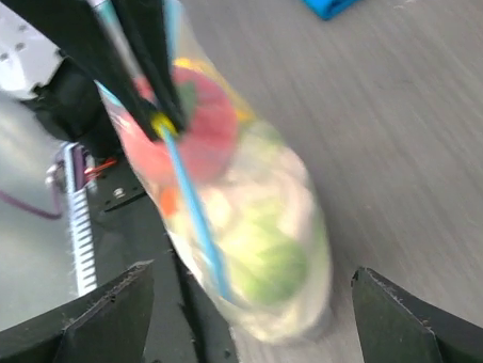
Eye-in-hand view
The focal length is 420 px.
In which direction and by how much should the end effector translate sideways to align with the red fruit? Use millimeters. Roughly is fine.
left 29 mm

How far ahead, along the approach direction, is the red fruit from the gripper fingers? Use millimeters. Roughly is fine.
114 mm

